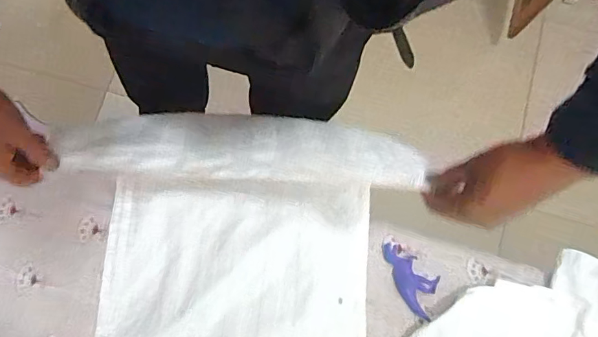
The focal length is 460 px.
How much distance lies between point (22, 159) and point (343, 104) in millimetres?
493

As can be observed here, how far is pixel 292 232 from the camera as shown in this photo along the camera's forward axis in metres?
0.791

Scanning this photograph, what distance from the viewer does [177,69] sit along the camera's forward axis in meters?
0.889

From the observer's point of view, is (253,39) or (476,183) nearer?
(253,39)

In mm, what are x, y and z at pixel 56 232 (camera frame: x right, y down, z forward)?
(-424, 112, 744)

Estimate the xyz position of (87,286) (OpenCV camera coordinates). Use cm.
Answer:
(-36.2, 20.1, 72.6)

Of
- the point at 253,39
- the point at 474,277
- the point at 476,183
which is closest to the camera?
the point at 253,39

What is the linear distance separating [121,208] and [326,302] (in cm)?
39.2

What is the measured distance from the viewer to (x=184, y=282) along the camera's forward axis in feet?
2.464

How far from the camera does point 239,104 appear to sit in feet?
3.154

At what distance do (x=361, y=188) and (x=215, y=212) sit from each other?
26.9cm

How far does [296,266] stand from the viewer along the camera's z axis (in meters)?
0.773

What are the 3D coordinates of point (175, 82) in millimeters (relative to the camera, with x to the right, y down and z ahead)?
(-248, -168, 901)

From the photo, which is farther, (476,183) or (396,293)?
(396,293)

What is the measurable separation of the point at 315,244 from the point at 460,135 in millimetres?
327

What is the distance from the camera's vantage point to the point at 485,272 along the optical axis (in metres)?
0.832

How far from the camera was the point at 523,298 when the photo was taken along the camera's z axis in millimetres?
815

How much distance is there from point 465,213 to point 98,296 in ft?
1.925

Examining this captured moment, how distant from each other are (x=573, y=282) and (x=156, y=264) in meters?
0.708

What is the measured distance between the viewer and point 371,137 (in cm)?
59.4

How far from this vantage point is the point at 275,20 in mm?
350

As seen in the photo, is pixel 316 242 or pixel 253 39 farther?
pixel 316 242

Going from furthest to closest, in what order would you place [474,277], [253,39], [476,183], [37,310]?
[474,277]
[37,310]
[476,183]
[253,39]
